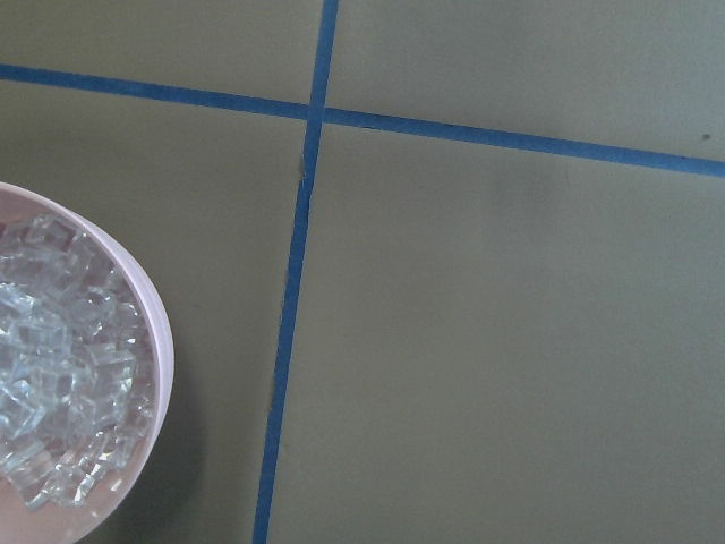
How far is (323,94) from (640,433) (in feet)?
1.041

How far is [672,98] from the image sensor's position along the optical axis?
0.349 meters

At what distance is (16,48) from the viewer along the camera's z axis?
1.141 ft

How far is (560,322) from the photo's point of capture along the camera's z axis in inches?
14.07

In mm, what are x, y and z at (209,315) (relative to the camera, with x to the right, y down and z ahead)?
(-106, 31, 358)

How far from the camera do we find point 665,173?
1.155 ft

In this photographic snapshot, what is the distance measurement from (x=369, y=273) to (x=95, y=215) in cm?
18.9

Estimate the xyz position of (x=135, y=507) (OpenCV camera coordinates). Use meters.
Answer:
(-0.159, 0.165, 0.364)

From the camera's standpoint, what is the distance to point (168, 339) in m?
0.294

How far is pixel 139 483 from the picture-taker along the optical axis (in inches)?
14.33

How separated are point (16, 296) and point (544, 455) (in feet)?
1.144

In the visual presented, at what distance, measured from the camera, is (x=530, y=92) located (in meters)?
0.349

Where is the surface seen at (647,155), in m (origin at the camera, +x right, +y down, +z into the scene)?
(0.190, -0.077, 0.351)

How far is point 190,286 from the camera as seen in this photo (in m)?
0.356

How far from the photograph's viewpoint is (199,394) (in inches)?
14.19

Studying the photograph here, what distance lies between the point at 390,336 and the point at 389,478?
0.100m

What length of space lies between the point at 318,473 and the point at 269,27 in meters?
0.303

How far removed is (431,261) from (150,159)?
0.201m
